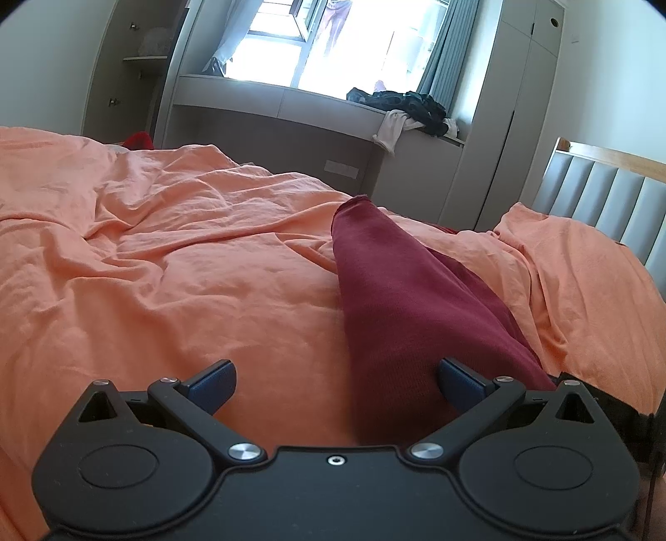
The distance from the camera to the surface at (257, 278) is 24cm.
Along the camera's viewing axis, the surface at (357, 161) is 224cm out.
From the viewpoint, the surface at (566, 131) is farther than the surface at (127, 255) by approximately 115cm.
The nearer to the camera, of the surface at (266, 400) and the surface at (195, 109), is the surface at (266, 400).
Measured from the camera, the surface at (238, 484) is 5cm away.
